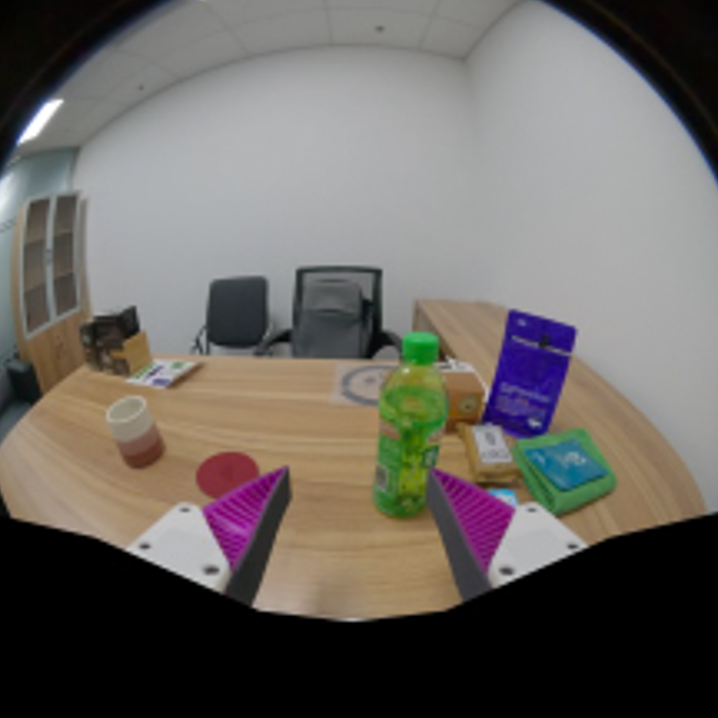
From the camera's viewpoint, the closer of the green bottle seen at 410,430 and the purple bag seen at 530,370 is the green bottle.
From the camera's viewpoint, the closer of pixel 483,164 and the long wooden table seen at 314,413 is the long wooden table seen at 314,413.
From the camera's viewpoint, the closer of the round red lid seen at 234,473 and pixel 264,181 is the round red lid seen at 234,473.
From the camera's viewpoint, the closer of pixel 164,440 and the small green box seen at 546,493 is the small green box seen at 546,493.
From the camera's viewpoint, the closer of pixel 490,380 and pixel 560,277 is pixel 490,380.
The distance from the small green box seen at 546,493 to the green bottle seen at 410,430 is 8.6 inches.
